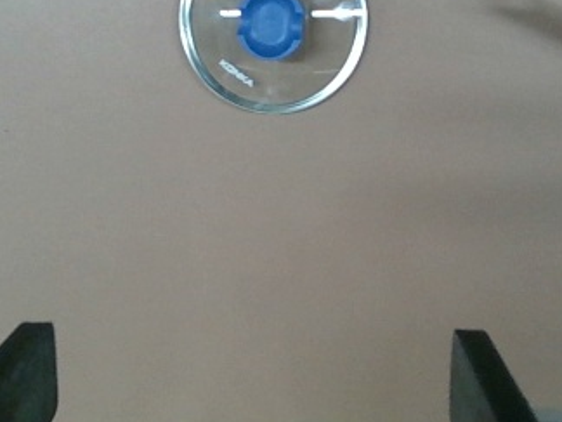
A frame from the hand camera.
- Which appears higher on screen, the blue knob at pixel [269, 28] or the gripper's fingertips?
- The blue knob at pixel [269, 28].
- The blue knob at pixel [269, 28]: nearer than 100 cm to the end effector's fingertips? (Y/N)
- Y.
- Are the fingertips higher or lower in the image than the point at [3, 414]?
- Higher.
